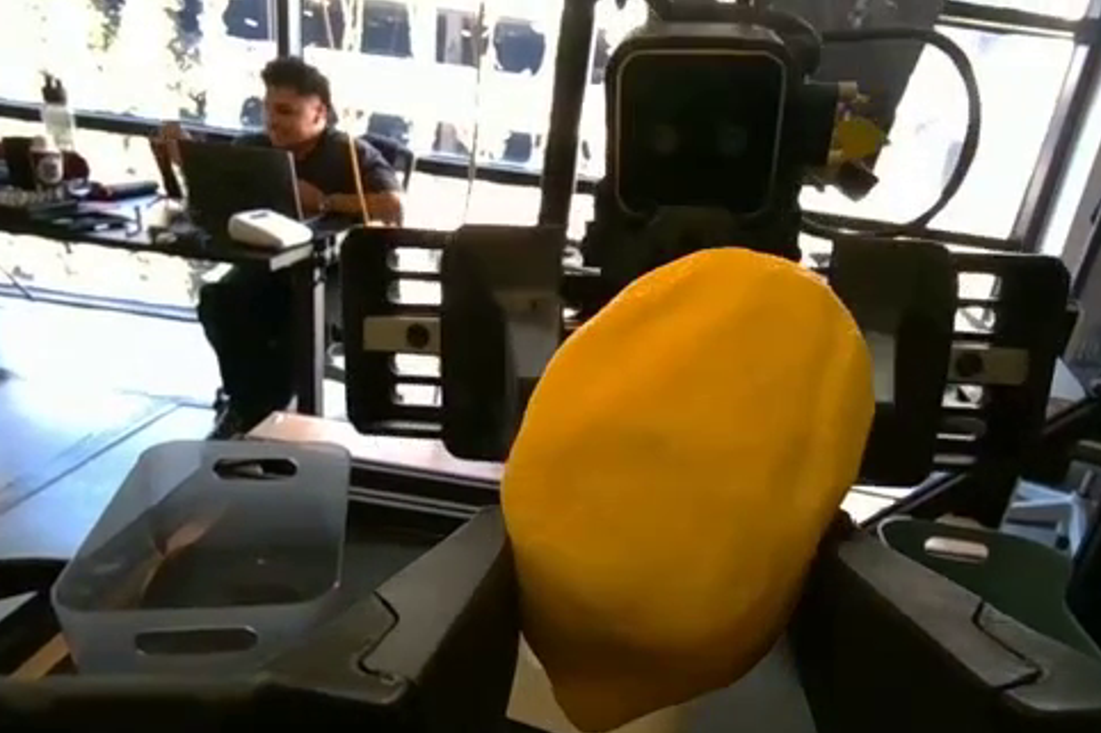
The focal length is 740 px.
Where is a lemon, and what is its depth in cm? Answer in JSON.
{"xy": [686, 487], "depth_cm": 8.6}
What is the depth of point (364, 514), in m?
0.598
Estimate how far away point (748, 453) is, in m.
0.086
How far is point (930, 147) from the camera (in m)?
2.877
